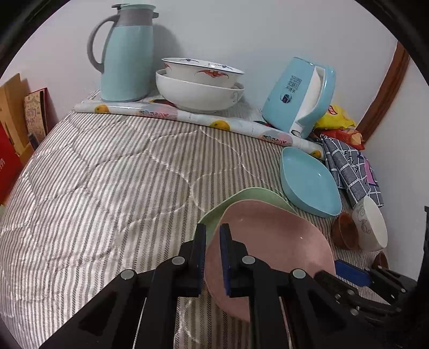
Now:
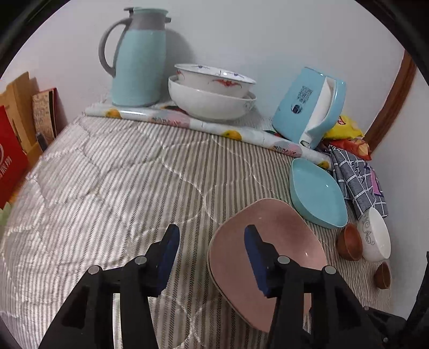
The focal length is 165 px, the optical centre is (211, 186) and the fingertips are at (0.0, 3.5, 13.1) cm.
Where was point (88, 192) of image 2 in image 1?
[76, 186]
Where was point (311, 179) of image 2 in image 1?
[302, 168]
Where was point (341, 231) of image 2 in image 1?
[336, 220]
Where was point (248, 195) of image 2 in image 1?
[236, 184]
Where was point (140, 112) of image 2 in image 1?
[128, 106]
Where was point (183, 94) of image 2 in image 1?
[170, 86]
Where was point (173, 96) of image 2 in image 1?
[161, 89]
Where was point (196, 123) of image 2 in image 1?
[183, 115]
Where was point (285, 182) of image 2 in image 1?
[276, 170]
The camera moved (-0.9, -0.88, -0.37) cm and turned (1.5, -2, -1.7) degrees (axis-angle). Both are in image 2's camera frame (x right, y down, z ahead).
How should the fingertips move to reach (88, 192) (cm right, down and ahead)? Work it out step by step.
Same point in image 1: (76, 186)
Lens distortion: too large to triangulate
Depth by eye ≈ 17.8 cm
Right of the camera ≈ -16.8 cm
Down from the camera ≈ 0.8 cm
From the fingertips = (right, down, depth) - fingertips = (-16.8, 0.8, 17.8) - (0.0, 3.5, 13.1) = (-16.8, -2.7, 4.7) cm
Is that point where the fingertips would close? no
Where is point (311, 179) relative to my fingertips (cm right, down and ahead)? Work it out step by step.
Same point in image 1: (302, 168)
Lens distortion: too large to triangulate
Depth by eye ≈ 29.6 cm
Right of the camera ≈ 20.5 cm
Down from the camera ≈ -1.5 cm
From the fingertips = (right, down, depth) - fingertips = (20.5, -1.5, 29.6) - (0.0, 3.5, 13.1) = (20.5, -5.0, 16.5) cm
Is that point where the fingertips would close? no
